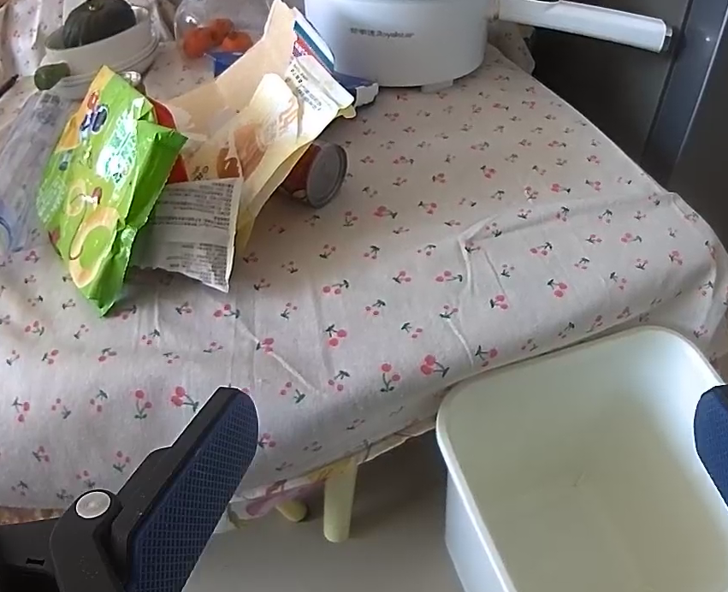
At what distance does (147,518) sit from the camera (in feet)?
0.248

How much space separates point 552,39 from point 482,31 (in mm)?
382

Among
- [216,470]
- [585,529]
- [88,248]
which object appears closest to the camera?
[216,470]

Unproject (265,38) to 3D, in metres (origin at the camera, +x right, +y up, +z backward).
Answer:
(-0.111, 0.256, -0.486)

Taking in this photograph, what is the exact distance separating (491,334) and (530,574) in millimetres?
306

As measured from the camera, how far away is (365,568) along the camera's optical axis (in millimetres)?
512

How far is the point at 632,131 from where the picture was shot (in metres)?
0.618

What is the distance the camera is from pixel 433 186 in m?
0.432

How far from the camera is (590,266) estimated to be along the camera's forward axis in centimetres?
35.6

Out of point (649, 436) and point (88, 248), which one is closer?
point (88, 248)

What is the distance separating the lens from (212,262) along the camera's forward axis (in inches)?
13.46

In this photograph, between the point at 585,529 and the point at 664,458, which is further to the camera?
the point at 585,529

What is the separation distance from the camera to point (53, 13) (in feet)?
2.079

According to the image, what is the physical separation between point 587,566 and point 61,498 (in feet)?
1.590

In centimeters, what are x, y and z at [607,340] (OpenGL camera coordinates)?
(18.4, -3.7, -37.1)

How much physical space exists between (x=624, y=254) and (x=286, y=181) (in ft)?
0.874

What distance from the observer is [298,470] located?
0.333 m

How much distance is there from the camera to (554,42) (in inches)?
31.60

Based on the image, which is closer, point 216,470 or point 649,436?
point 216,470

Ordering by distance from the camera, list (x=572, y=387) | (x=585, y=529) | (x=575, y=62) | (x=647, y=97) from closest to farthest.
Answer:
(x=572, y=387) < (x=585, y=529) < (x=647, y=97) < (x=575, y=62)

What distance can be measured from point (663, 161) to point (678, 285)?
28.7 centimetres

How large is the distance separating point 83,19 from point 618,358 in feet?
2.289

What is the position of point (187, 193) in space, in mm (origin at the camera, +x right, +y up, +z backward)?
(-121, 65, -339)
